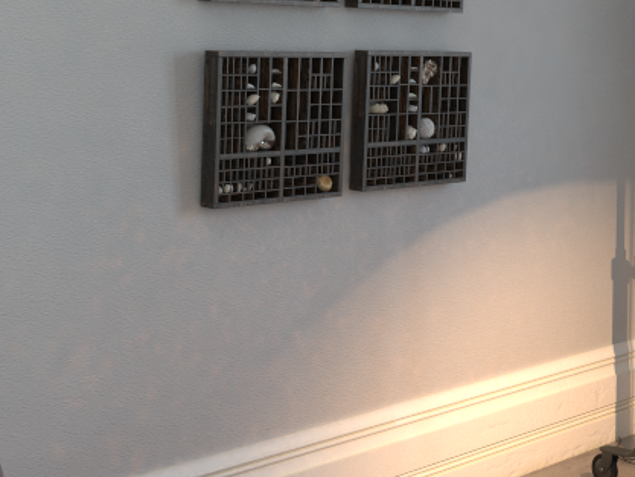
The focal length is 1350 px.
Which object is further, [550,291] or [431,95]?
[550,291]

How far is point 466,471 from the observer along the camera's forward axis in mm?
4448

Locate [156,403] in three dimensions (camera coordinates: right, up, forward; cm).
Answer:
(-41, -42, 361)

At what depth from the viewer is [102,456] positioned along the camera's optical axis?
352 centimetres

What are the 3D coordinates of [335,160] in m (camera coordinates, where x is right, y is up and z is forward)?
(0.05, 0.22, 3.90)

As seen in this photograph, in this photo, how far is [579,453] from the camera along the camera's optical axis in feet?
16.0

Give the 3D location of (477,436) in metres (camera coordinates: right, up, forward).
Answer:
(0.53, -0.65, 4.47)

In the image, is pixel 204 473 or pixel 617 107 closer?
pixel 204 473

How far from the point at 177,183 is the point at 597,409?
2.10m

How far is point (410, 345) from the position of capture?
4266 millimetres

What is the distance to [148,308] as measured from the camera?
11.7 ft

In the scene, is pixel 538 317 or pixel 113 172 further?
pixel 538 317

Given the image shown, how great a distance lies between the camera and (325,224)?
13.0ft

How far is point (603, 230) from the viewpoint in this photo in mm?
4950

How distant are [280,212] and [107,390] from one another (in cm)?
70

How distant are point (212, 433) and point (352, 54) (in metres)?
1.15

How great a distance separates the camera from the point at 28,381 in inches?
132

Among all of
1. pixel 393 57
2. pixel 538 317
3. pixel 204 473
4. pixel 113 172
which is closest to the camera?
pixel 113 172

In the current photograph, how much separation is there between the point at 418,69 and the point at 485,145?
1.57ft

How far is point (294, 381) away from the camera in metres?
3.94

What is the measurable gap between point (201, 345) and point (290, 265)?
0.36 meters

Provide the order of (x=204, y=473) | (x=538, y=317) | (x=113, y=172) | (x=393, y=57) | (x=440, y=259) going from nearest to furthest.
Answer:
(x=113, y=172)
(x=204, y=473)
(x=393, y=57)
(x=440, y=259)
(x=538, y=317)

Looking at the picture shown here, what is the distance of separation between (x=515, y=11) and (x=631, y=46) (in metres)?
0.72
